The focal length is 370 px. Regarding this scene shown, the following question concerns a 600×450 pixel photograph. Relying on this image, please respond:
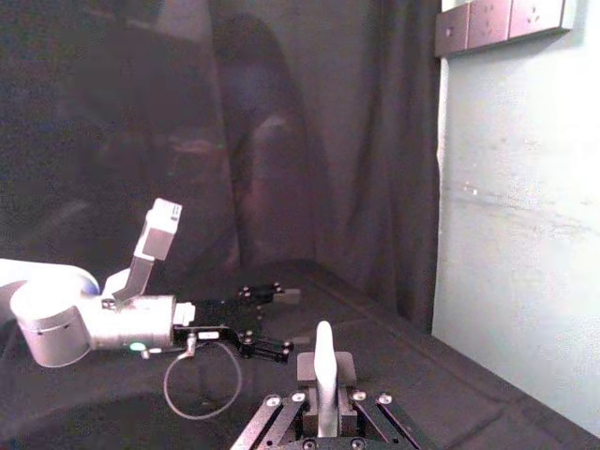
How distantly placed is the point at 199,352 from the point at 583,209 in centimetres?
69.3

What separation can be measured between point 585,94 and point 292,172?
570mm

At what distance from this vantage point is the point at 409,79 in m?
0.843

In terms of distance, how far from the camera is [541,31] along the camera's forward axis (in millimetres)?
628

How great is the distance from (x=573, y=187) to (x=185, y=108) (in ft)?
2.476

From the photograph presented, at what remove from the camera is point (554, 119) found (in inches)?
25.97

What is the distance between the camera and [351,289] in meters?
0.782

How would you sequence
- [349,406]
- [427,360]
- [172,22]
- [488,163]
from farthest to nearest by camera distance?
1. [488,163]
2. [172,22]
3. [427,360]
4. [349,406]

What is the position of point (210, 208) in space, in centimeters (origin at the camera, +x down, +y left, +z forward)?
(-3.9, 20.6, 85.4)

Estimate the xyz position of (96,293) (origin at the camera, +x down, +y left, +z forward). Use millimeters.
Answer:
(78, 231, 417)

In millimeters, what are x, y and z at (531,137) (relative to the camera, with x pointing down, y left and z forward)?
(-169, -443, 701)

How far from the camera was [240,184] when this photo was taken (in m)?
0.858

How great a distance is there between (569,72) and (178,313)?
28.83 inches

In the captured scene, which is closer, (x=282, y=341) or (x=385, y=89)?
(x=282, y=341)

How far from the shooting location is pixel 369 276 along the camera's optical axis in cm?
97.4

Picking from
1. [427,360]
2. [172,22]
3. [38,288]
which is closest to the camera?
[38,288]

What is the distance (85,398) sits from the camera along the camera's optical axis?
471 millimetres

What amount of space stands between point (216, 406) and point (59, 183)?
22.28 inches

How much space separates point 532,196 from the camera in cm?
71.5

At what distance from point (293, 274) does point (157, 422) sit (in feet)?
1.582

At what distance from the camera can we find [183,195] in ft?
2.704

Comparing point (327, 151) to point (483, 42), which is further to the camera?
point (327, 151)

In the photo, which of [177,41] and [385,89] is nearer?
[177,41]
